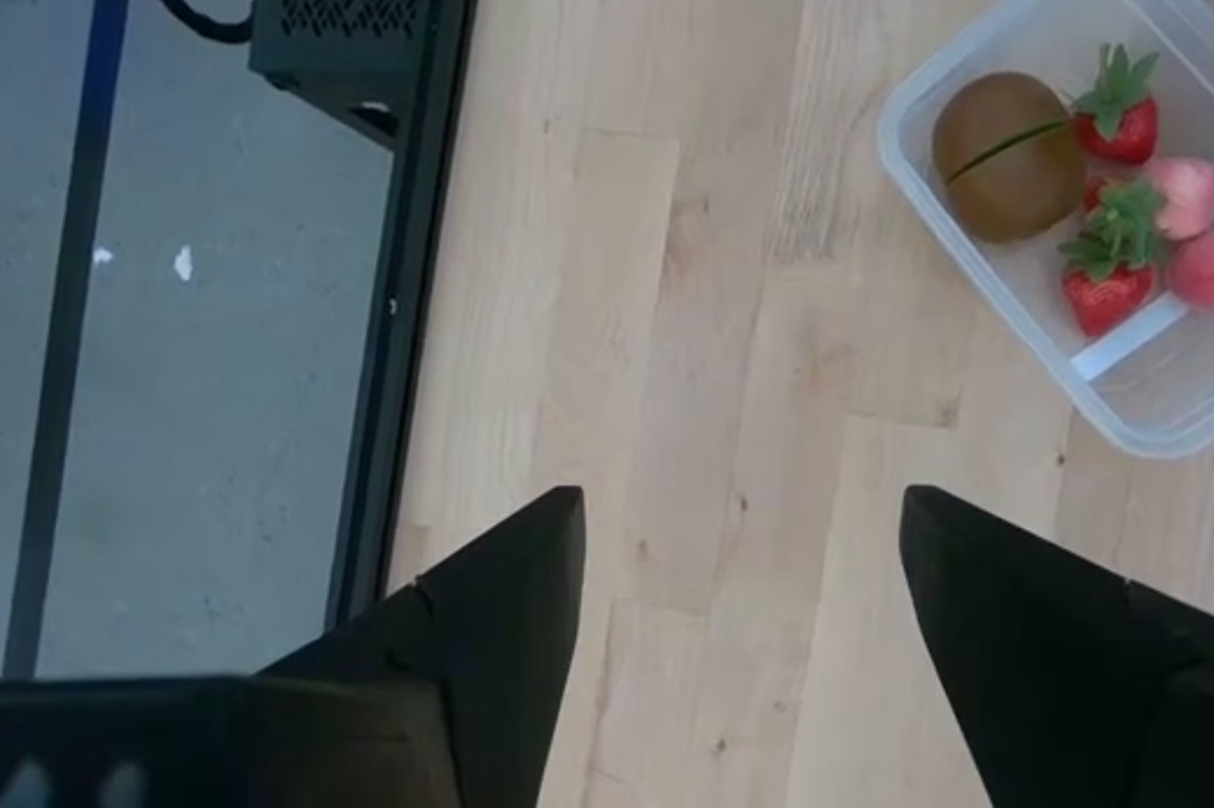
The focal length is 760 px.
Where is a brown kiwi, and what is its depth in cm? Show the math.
Location: (1009, 157)
Edges: (981, 77), (1033, 234)
Span in pixels = √((1033 − 981)² + (234 − 77)²) = 165 px
Physical span ≈ 6.4 cm
Distance from the camera = focal length × physical span ÷ span in pixels = 760 × 6.4 ÷ 165 = 29.5 cm
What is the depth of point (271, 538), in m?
1.288
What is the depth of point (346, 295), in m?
1.259
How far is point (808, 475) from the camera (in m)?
0.340
